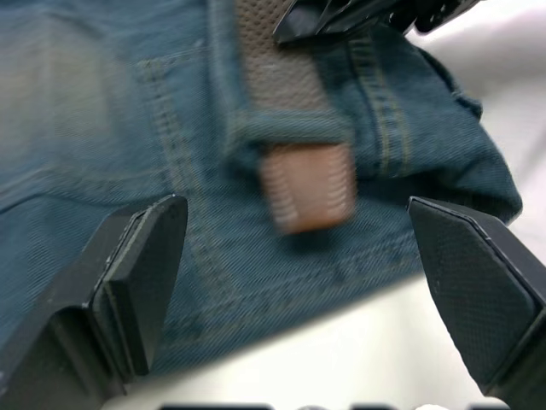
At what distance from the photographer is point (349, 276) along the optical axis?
0.469ft

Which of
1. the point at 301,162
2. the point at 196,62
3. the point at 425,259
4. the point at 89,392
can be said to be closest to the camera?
the point at 89,392

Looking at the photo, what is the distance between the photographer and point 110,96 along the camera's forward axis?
0.177 meters

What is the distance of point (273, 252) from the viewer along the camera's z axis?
148mm

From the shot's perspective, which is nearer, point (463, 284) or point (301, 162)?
point (463, 284)

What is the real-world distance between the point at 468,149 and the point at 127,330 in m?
0.130

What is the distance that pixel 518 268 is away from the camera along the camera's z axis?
6.1 cm

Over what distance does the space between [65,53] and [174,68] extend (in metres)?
0.066

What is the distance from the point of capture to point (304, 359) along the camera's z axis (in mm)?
136

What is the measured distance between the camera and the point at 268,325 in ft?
0.444

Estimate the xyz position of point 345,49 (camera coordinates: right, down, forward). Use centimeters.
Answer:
(3.3, -7.1, 15.4)

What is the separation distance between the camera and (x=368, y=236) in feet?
0.492

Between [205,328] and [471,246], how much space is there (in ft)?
0.326

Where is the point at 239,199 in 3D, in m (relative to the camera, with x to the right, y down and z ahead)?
(-0.015, -0.002, 0.154)

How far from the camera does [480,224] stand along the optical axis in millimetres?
73

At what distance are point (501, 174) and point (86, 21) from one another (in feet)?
0.785

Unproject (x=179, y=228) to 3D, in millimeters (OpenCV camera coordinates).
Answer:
(-26, 7, 92)

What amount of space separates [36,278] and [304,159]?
10.6 centimetres

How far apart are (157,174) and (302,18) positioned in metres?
0.095

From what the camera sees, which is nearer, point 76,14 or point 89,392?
point 89,392

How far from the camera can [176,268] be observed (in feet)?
0.288

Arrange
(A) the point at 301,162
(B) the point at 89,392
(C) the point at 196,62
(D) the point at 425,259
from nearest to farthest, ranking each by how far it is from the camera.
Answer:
(B) the point at 89,392, (D) the point at 425,259, (A) the point at 301,162, (C) the point at 196,62

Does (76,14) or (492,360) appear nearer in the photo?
(492,360)
